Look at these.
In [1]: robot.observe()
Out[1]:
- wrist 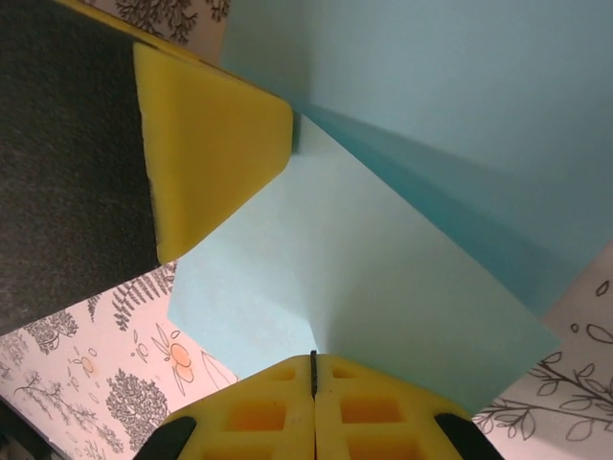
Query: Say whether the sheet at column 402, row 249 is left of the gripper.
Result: no
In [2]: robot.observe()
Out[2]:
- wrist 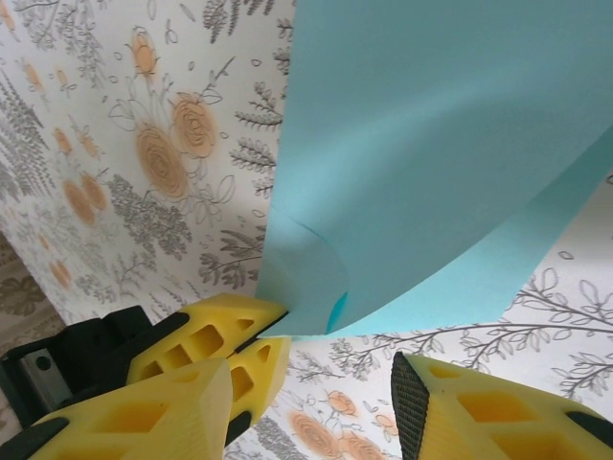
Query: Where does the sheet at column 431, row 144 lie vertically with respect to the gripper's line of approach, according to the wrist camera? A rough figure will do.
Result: up: 5 cm
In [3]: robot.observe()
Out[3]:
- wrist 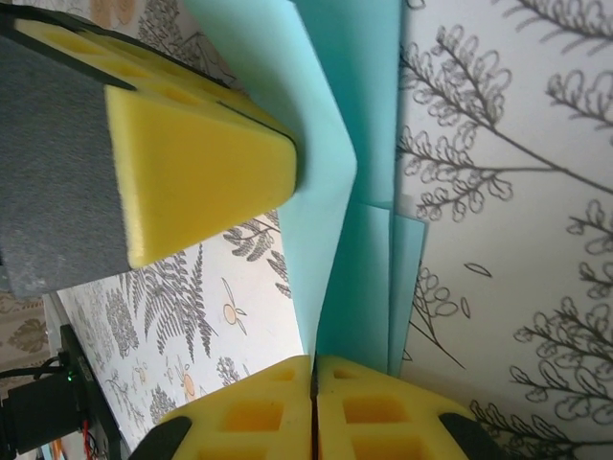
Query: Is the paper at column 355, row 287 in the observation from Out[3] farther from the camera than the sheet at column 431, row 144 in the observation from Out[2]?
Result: no
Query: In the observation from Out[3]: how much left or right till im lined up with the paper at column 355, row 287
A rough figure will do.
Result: right: 1 cm
